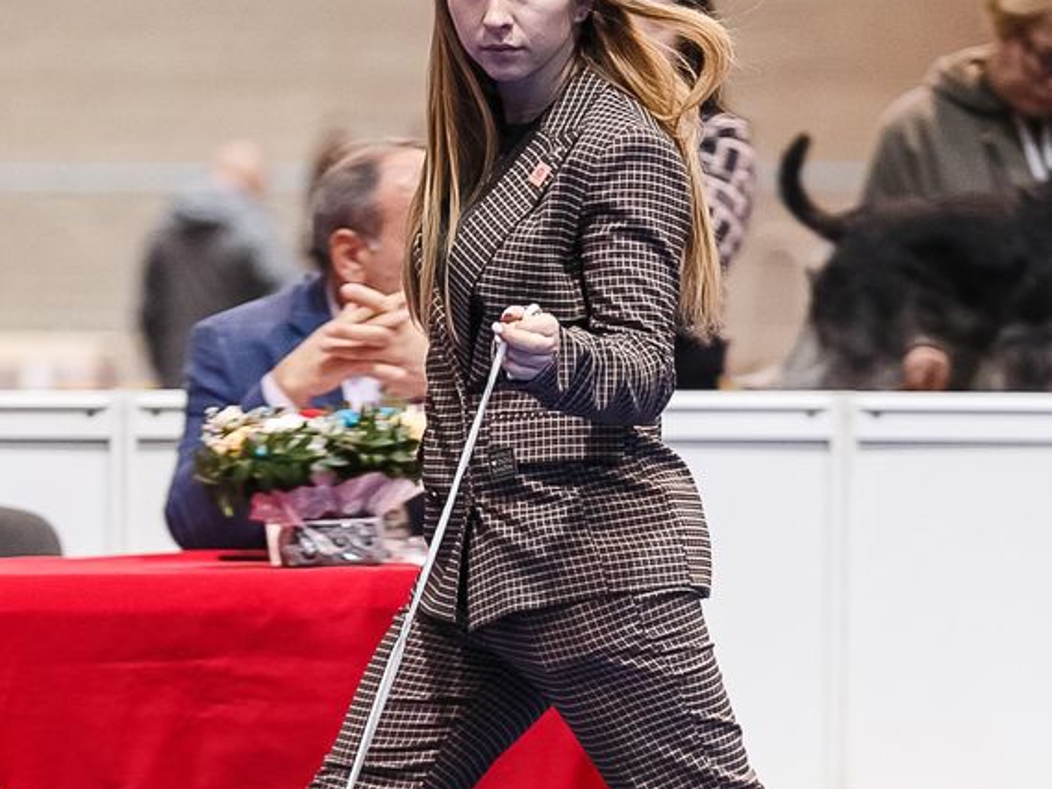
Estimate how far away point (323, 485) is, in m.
8.828
